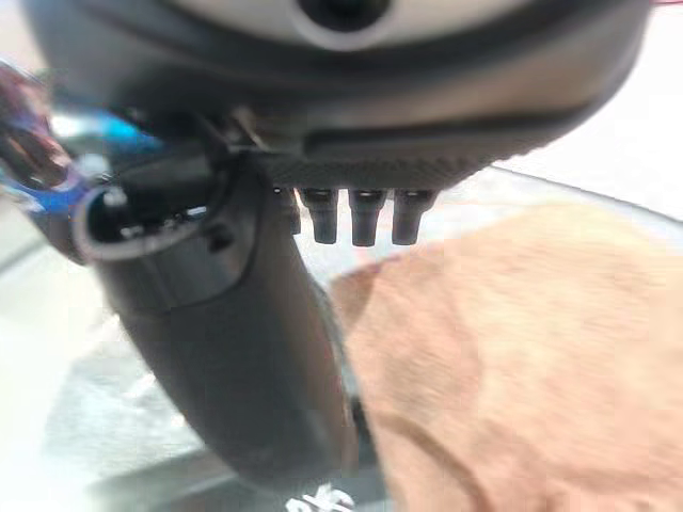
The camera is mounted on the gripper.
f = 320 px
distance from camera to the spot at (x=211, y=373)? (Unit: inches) 2.6
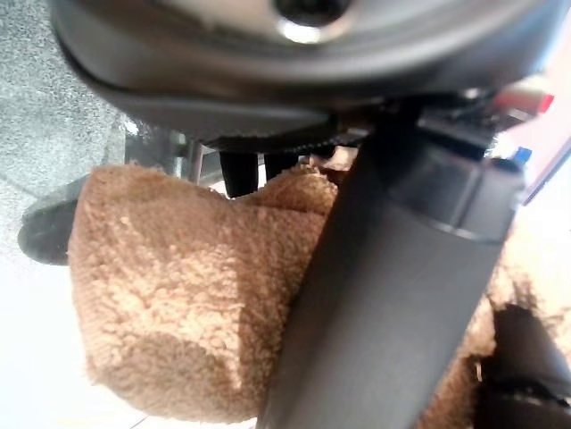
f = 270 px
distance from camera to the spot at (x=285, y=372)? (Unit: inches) 2.6
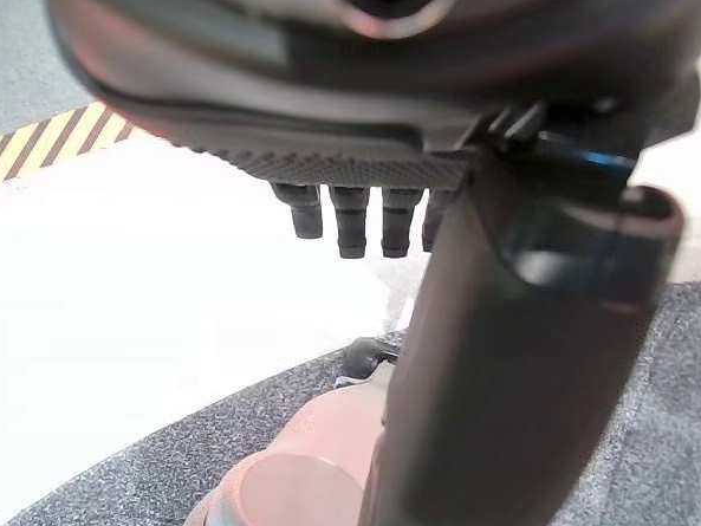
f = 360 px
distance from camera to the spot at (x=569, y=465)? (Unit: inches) 2.3
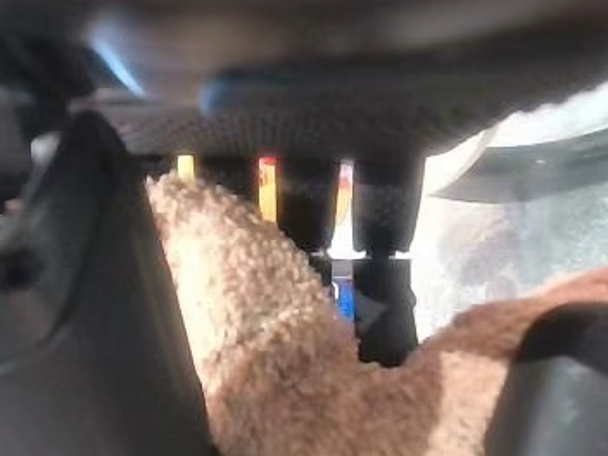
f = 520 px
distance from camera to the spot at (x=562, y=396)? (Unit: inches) 2.5
